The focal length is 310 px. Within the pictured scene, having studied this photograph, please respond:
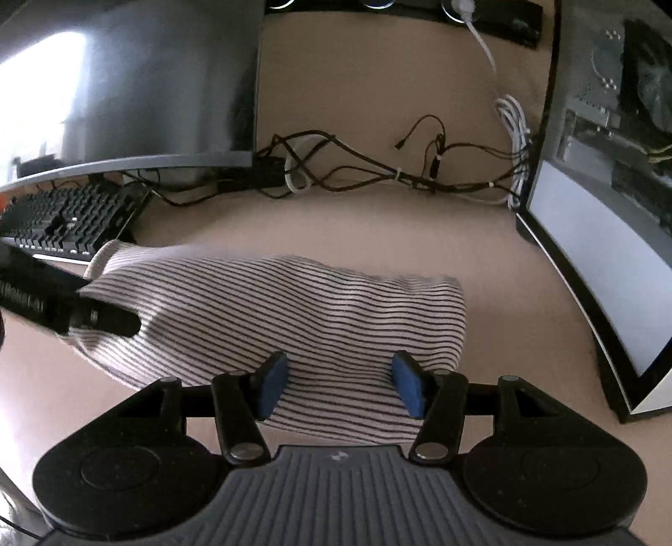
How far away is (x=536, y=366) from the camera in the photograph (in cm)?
21.6

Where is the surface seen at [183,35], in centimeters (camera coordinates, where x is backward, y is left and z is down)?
(-21.8, 16.4, -25.8)

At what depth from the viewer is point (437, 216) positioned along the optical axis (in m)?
0.422

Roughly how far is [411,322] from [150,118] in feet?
1.139

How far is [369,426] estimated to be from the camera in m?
0.119

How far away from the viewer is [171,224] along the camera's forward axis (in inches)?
14.44

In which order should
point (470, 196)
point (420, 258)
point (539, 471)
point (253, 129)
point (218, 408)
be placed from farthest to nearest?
point (470, 196), point (420, 258), point (253, 129), point (218, 408), point (539, 471)

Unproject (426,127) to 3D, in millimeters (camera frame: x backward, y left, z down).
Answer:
(-432, -131, -242)

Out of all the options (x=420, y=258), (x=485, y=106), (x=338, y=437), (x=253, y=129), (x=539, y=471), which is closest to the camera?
(x=539, y=471)

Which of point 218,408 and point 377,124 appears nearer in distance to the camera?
point 218,408

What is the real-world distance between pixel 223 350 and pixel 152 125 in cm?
29.9

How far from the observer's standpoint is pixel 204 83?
24.9 cm

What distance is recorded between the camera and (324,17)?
34.5 centimetres

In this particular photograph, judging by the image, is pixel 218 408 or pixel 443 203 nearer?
pixel 218 408

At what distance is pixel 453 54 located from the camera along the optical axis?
356 mm

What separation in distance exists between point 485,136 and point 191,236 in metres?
0.452

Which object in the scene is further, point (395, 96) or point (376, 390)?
point (395, 96)

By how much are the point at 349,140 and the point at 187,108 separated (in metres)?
0.264

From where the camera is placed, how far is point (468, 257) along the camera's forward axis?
0.346m

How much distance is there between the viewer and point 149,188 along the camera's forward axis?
1.187ft

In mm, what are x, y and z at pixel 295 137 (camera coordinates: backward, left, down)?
(-421, 67, -213)

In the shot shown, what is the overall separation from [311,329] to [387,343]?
0.036 metres
